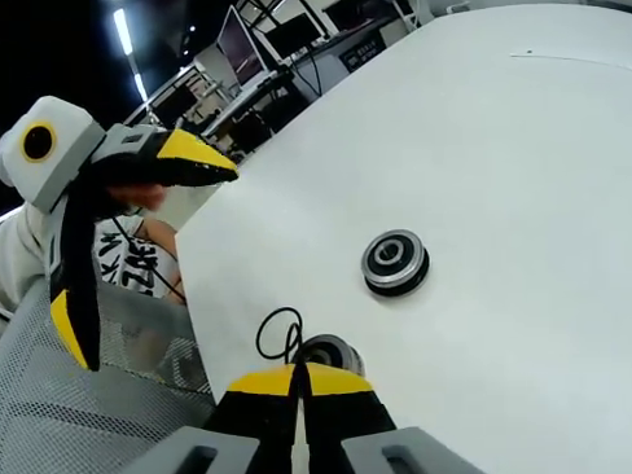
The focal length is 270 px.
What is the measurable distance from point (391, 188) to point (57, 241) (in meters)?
0.269

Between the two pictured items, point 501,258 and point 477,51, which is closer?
point 501,258

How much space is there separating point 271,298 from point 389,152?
0.634 feet

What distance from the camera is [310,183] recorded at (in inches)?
13.13

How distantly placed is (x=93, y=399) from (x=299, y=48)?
2931 mm

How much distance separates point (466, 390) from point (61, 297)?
22.4 cm

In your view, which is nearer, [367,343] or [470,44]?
[367,343]

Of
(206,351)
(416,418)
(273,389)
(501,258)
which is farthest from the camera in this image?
(206,351)

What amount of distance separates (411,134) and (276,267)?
0.675 ft

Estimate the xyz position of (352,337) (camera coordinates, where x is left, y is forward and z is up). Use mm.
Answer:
(-24, 162, -62)

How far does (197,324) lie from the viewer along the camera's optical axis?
0.874 feet

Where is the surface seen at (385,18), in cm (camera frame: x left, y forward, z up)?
(-63.8, 172.7, 183.3)

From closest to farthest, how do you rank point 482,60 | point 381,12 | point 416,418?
1. point 416,418
2. point 482,60
3. point 381,12

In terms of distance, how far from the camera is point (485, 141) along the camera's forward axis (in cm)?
20.4

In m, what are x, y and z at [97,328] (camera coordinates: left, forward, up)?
(0.133, 0.123, -0.058)

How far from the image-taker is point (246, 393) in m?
0.075

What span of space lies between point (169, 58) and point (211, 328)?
5.350 metres

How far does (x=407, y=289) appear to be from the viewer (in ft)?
0.511

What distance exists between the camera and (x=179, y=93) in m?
2.964

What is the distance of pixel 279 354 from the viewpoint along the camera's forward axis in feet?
0.603

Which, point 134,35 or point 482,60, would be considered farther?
point 134,35

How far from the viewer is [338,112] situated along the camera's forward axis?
46.7 cm

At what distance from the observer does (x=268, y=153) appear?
1.743 ft
